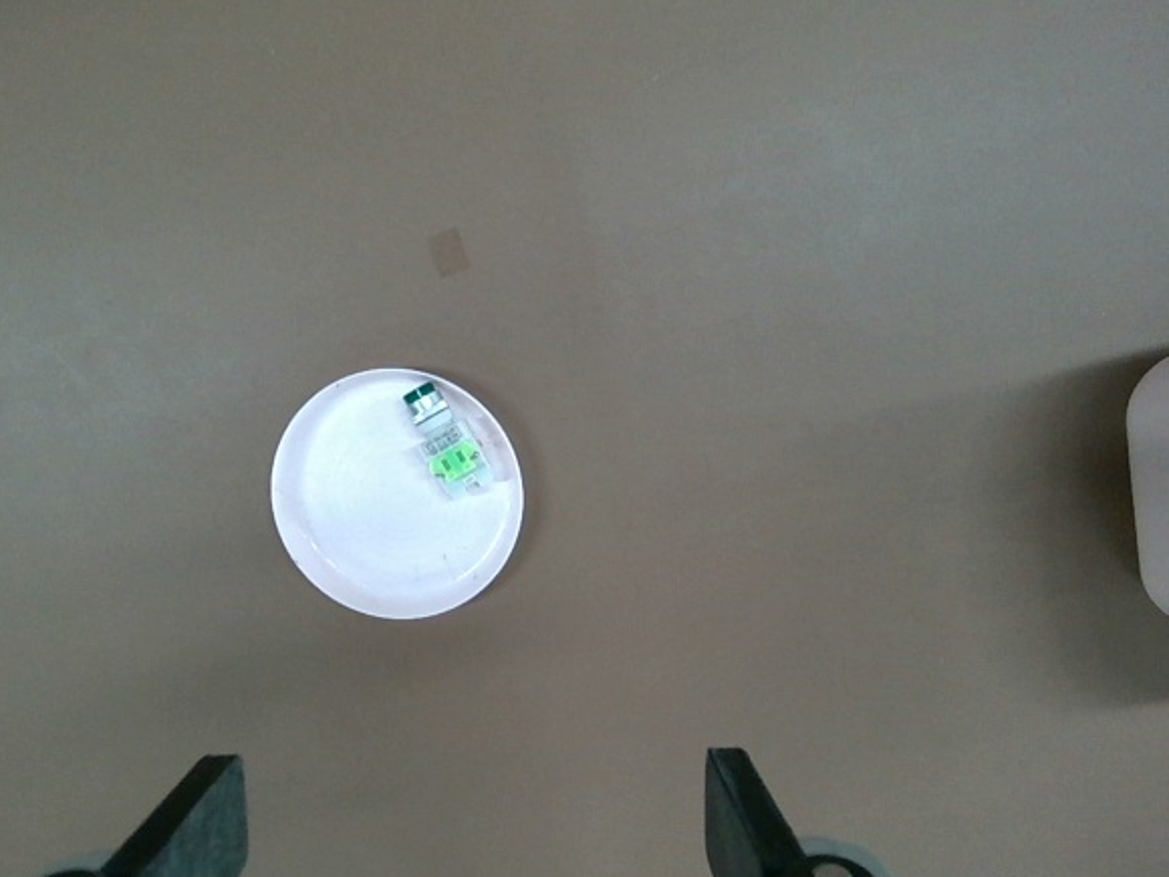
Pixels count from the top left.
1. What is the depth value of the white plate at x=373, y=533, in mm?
about 584 millimeters
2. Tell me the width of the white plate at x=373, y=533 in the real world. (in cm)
about 18.4 centimeters
